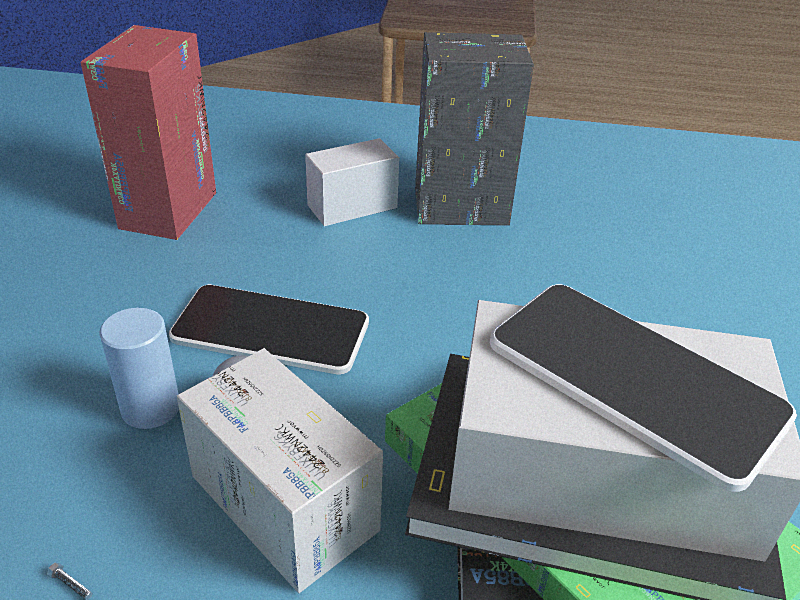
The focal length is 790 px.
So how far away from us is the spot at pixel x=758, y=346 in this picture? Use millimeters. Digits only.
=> 449
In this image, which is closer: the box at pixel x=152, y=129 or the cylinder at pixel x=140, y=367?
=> cylinder
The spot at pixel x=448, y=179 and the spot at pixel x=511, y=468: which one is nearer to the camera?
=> spot at pixel x=511, y=468
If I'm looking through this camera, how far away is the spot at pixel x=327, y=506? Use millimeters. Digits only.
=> 447
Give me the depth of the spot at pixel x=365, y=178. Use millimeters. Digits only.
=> 766
